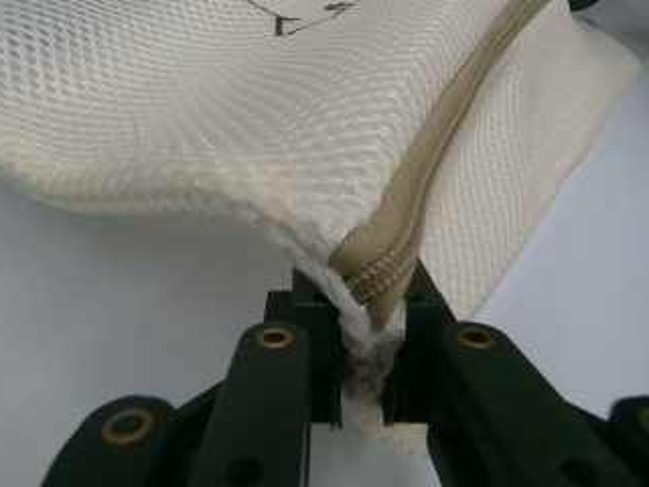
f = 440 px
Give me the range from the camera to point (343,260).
approx. 7.4 centimeters

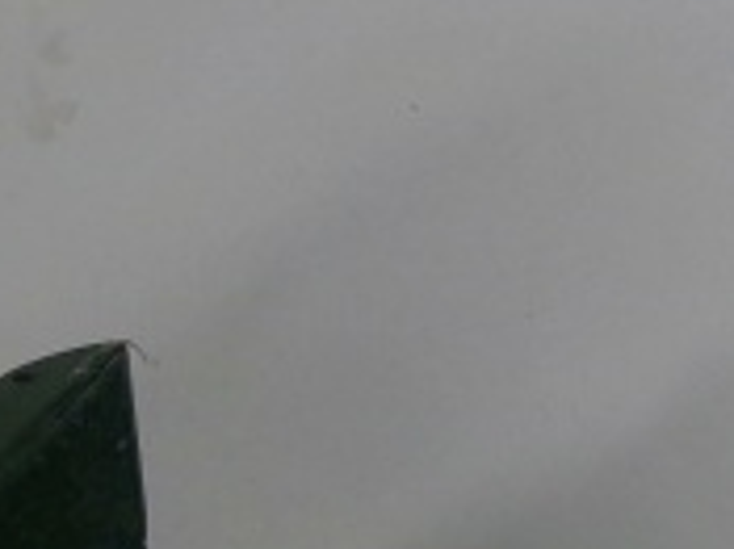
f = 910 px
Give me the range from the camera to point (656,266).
approx. 15.6 centimeters

